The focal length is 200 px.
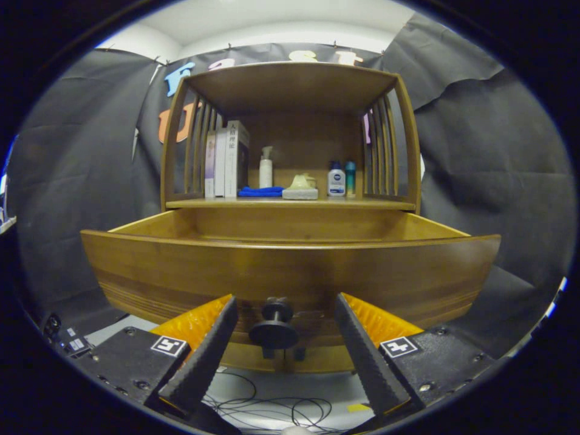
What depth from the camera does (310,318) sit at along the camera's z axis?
0.15 metres

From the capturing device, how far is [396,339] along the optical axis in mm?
67

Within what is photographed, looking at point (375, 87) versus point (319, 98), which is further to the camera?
point (319, 98)

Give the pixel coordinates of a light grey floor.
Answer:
[266,389]

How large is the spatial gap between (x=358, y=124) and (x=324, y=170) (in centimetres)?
27.5

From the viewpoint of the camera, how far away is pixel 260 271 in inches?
5.57

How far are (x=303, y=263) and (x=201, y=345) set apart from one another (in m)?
0.10

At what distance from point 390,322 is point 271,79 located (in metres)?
0.60

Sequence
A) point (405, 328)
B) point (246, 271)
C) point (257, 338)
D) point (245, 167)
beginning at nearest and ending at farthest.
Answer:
point (405, 328)
point (257, 338)
point (246, 271)
point (245, 167)

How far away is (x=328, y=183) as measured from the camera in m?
0.66

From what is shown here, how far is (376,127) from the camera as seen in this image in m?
0.54

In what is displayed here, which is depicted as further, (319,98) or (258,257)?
(319,98)

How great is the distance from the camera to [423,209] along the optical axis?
87.8cm

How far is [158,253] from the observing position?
14.1 centimetres

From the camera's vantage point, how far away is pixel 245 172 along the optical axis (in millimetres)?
655

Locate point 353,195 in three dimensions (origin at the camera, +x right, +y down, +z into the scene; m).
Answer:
(0.232, -0.091, 0.686)

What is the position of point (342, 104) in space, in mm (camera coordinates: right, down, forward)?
(180, -450, 553)

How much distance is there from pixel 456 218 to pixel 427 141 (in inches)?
19.26
